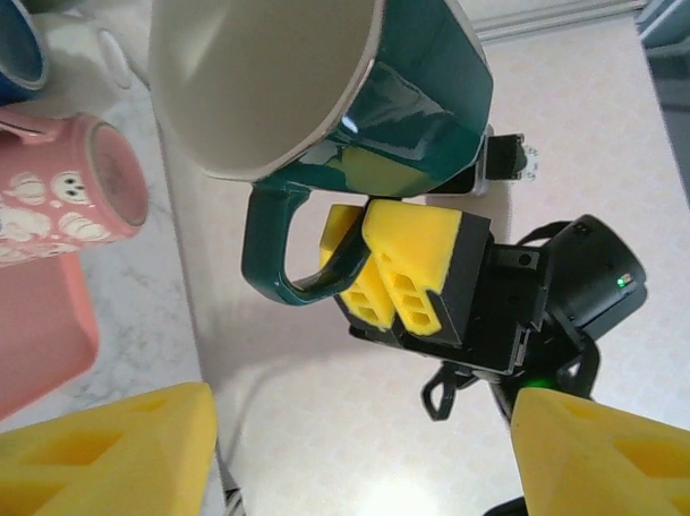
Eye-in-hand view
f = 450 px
If you ran np.fliplr on the photo, which side would the pink tray located at <49, 330> appear on, right or left?
Answer: right
If someone looks at this photo as it is, which side, left or right, should they search for the pink ghost-print mug?
Answer: left
To lose sight of the pink ghost-print mug as quickly as possible by panning, which way should the camera go, left or right?
Answer: right
